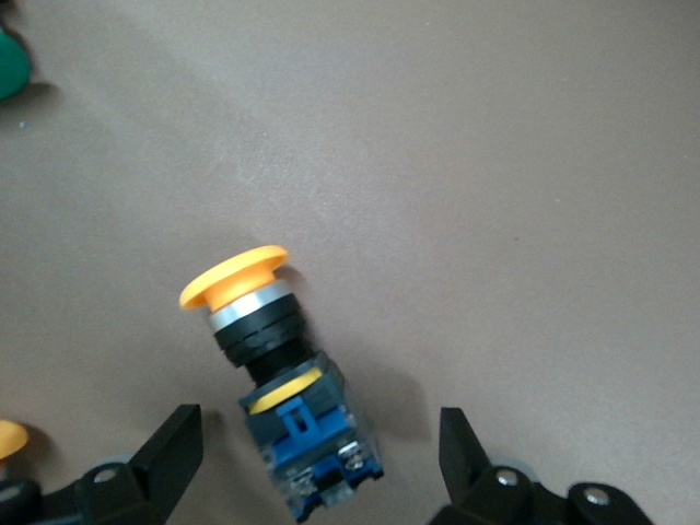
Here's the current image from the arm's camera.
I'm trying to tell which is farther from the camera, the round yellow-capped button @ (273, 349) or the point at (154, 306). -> The point at (154, 306)
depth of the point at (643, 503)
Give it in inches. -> 6.2 in
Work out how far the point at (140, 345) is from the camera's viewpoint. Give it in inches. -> 6.2 in
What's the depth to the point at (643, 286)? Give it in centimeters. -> 16.7 cm
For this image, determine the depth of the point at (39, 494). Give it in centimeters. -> 10.4 cm
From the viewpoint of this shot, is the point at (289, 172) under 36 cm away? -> Yes
